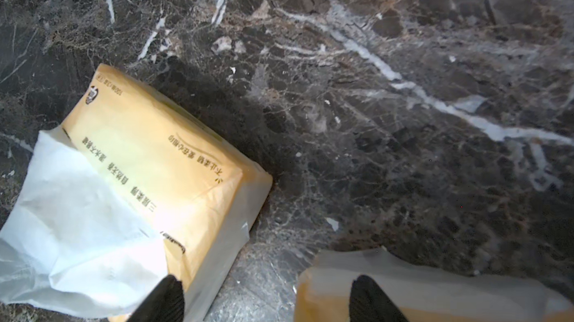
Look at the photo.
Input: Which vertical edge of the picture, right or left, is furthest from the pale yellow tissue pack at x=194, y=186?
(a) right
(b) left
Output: (a) right
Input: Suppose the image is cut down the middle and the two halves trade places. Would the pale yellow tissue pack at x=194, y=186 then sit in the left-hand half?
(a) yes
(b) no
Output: (b) no
